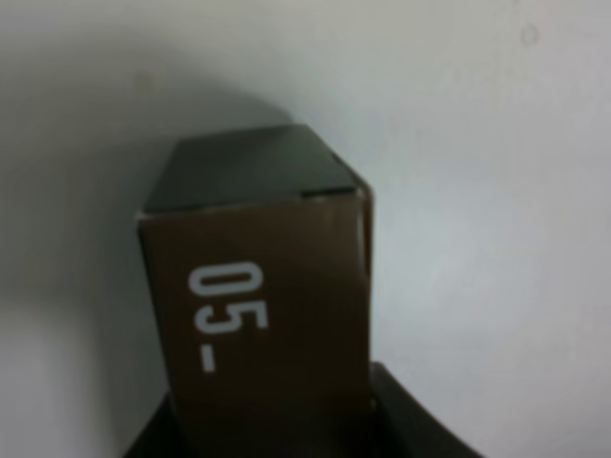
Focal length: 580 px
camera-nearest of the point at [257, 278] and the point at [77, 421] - the point at [257, 278]
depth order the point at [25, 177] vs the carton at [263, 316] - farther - the point at [25, 177]
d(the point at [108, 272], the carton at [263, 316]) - 6.5 cm
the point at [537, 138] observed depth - 14.1 cm
